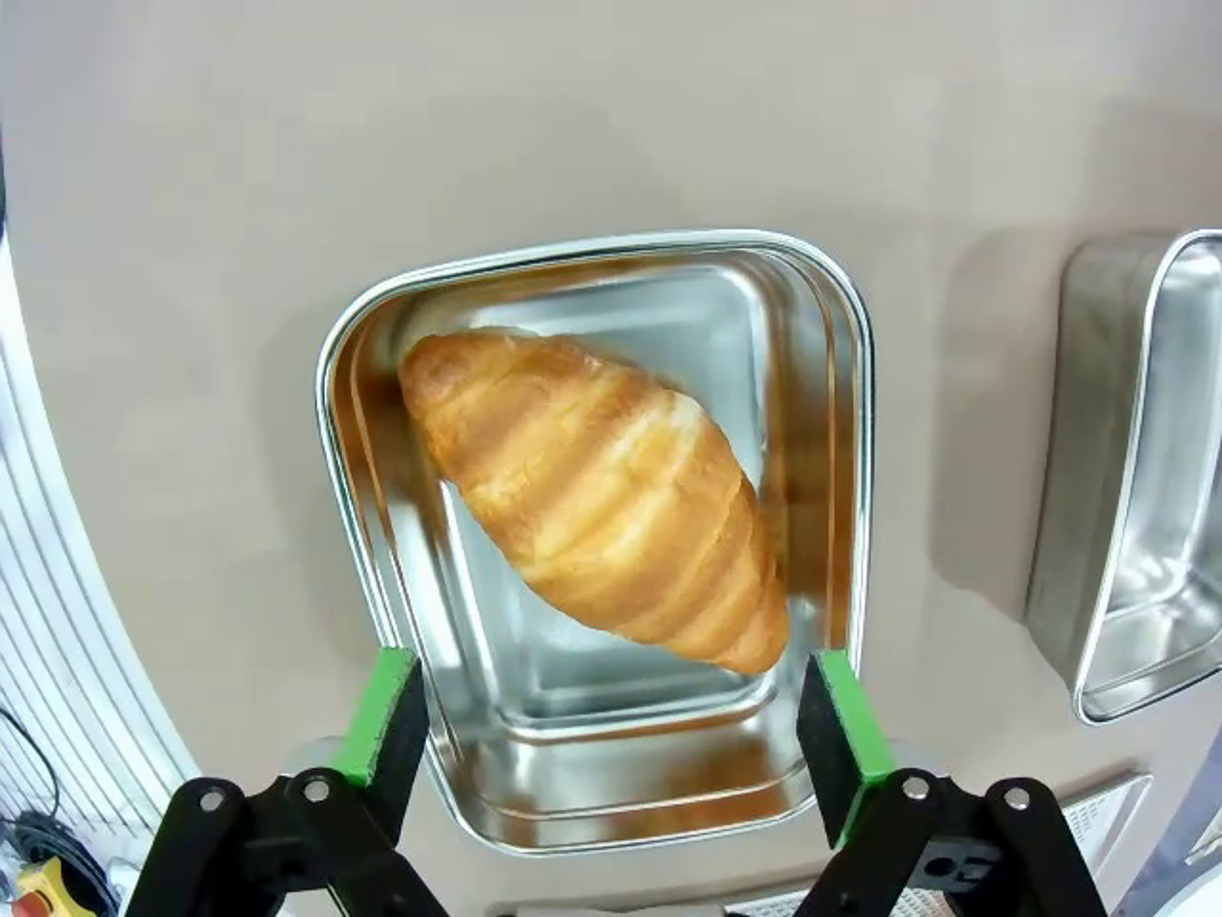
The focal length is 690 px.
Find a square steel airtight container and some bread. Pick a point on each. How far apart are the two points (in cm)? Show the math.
Square steel airtight container: at (841, 381), depth ≈ 16.2 cm
Bread: at (602, 499), depth ≈ 16.9 cm
Gap across the image ≈ 6.5 cm
Depth gap = 16.9 - 16.2 = 0.7 cm
Total distance = sqrt(gap across the image^2 + depth gap^2) = sqrt(6.5^2 + 0.7^2) = 6.5 cm
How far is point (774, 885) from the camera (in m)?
0.305
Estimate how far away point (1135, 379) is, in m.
0.159
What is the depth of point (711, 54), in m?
0.172
